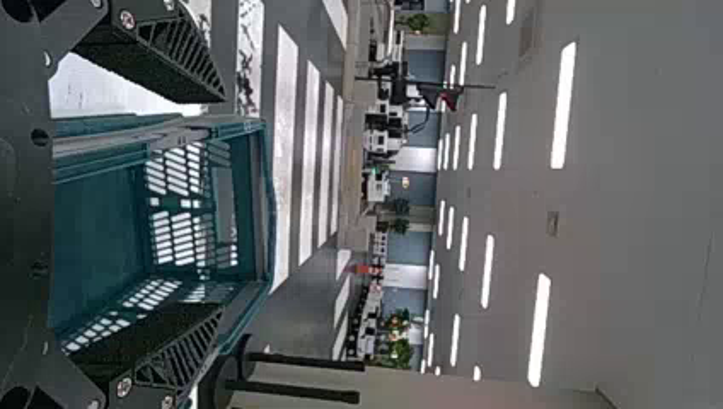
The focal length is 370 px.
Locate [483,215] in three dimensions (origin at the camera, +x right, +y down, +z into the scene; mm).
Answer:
(2304, 243, 7005)

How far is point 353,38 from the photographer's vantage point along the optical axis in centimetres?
623.0

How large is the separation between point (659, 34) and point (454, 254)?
7.54 m

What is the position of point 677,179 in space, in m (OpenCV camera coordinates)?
(1.900, -0.139, 2.202)

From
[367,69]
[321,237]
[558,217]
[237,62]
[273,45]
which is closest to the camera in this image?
[237,62]

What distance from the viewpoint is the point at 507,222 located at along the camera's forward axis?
5.46 meters

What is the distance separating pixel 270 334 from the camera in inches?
129.39

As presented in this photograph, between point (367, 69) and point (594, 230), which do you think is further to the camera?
point (367, 69)

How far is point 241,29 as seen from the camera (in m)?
2.30

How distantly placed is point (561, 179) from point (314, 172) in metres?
2.73

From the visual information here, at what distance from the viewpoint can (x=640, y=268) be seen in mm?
2469

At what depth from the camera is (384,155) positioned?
10327 mm

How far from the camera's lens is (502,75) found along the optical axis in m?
6.24

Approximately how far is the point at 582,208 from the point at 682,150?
46.78 inches

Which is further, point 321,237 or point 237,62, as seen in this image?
point 321,237

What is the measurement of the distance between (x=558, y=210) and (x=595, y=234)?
0.75m

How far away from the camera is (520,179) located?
197.76 inches

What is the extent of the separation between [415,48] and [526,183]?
1023.0 cm

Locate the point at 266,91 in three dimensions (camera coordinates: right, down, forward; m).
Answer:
(-0.717, -0.846, 2.791)

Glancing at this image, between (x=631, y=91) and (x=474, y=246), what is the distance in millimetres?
5034

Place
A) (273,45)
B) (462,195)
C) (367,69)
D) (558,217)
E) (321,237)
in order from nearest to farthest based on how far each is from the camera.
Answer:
(273,45) < (558,217) < (321,237) < (367,69) < (462,195)

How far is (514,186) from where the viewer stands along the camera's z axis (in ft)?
17.32
